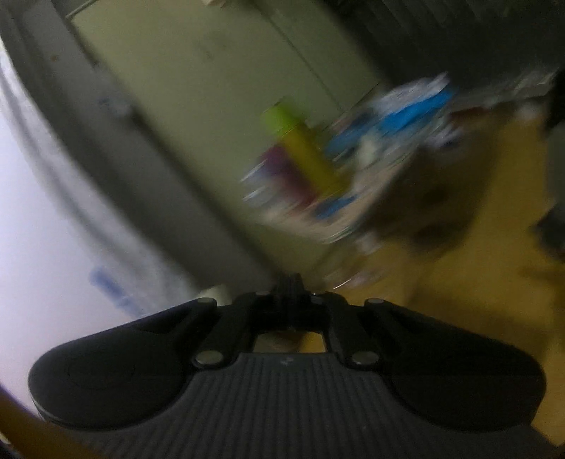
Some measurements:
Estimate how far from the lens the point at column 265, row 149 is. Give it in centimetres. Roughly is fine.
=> About 99 cm.
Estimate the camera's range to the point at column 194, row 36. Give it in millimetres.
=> The point at column 194, row 36 sits about 832 mm away.
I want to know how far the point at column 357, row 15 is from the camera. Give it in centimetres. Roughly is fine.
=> The camera is 128 cm from the point at column 357, row 15.
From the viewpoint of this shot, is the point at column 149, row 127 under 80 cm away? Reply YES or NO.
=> NO
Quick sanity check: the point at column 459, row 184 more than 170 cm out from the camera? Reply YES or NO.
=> NO
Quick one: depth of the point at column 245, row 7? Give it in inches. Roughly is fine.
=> 35 in, roughly.
